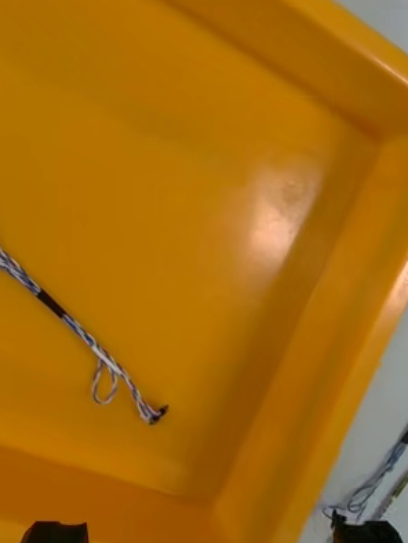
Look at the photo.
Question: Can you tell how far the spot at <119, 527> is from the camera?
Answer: 29.0 cm

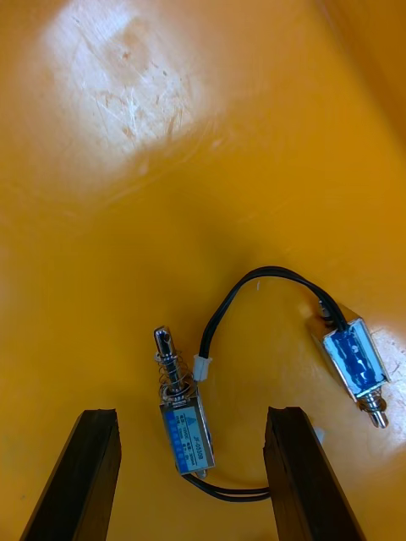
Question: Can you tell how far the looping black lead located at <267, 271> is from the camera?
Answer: 11.7 cm

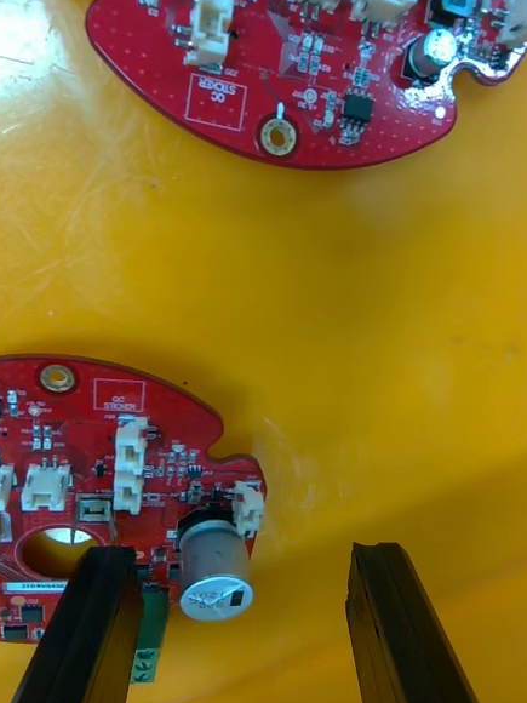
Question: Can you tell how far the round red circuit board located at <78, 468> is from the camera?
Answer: 10.2 cm

